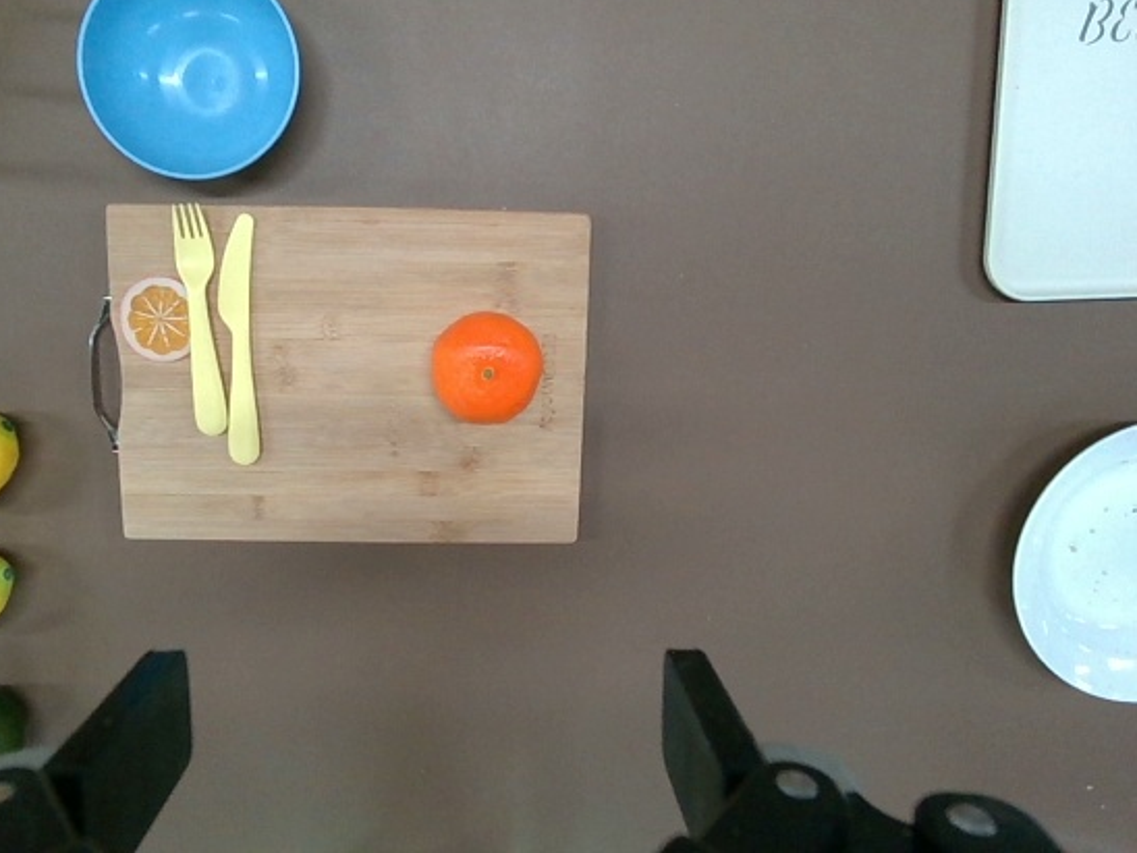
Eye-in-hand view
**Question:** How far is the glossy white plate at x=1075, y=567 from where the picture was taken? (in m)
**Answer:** 0.615

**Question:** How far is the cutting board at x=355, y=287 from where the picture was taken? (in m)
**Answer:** 0.550

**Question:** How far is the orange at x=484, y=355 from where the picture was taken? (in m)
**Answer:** 0.505

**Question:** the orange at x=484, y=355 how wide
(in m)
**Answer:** 0.070

